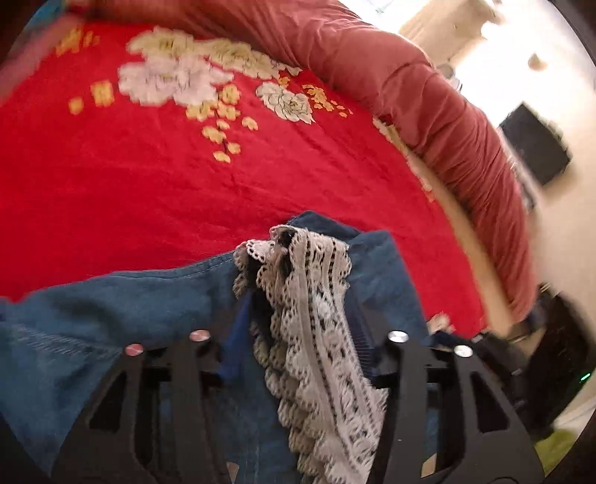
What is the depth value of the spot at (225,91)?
Approx. 245 mm
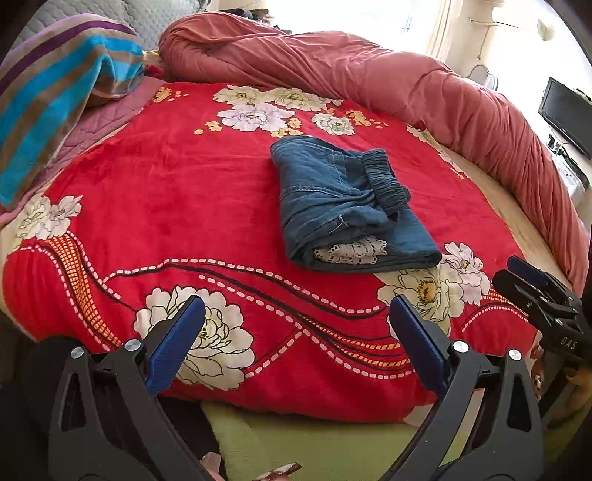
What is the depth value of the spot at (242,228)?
Approx. 229 mm
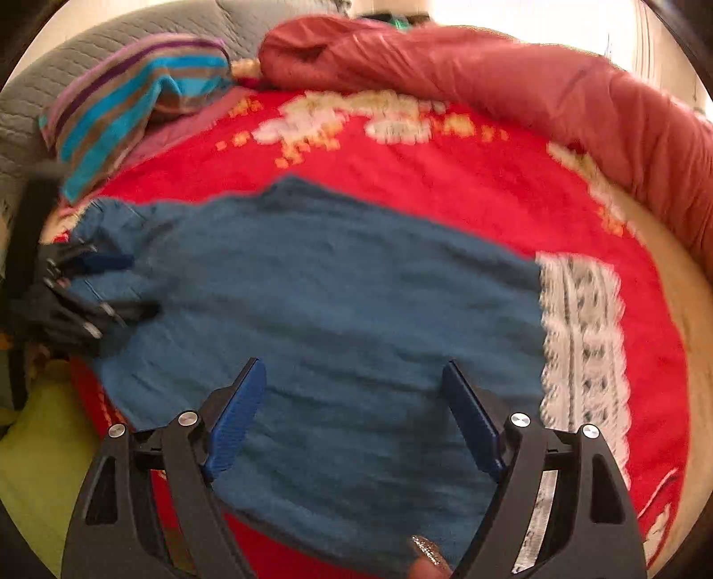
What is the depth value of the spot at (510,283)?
Approx. 159 mm
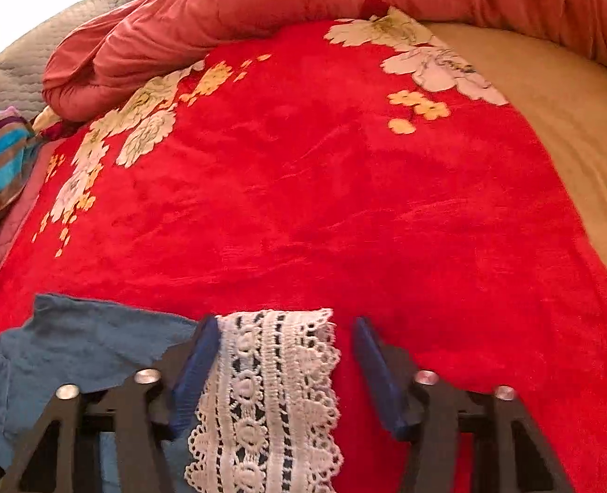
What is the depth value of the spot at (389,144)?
Approx. 161 mm
